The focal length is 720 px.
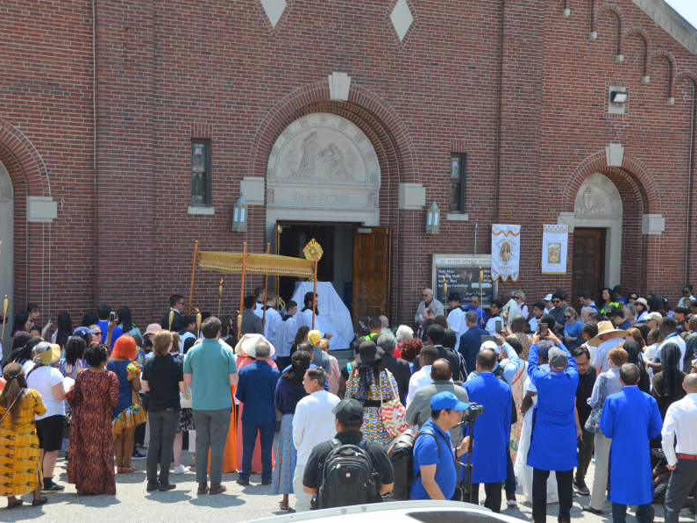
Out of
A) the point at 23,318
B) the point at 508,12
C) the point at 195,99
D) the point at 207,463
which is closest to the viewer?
the point at 207,463

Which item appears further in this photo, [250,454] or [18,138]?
[18,138]

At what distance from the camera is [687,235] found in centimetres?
1765

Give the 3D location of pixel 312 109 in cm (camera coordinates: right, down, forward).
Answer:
(-71, -300, 1425)

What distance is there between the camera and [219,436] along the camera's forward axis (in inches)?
318

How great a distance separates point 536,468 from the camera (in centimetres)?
697

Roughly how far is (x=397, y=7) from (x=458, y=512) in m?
12.6

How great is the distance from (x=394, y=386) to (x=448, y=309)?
8162 mm

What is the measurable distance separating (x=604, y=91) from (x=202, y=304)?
10355 mm

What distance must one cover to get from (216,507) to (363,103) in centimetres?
902

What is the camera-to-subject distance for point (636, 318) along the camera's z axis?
13.7 meters

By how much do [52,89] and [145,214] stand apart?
2549mm

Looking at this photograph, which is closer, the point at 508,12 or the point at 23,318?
the point at 23,318

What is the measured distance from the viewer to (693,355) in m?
9.53

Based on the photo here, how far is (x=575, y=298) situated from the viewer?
1721 cm

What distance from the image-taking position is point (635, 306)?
45.3 ft

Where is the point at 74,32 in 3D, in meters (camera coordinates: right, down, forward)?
(-4.63, -3.87, 12.26)

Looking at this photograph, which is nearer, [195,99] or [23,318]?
[23,318]

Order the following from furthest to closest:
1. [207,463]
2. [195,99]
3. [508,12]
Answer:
[508,12] > [195,99] > [207,463]

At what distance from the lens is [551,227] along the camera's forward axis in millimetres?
16167

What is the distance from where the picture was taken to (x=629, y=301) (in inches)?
618

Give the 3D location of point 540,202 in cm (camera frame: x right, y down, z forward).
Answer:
(430, -132, 1612)

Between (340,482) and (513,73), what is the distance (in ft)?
41.5
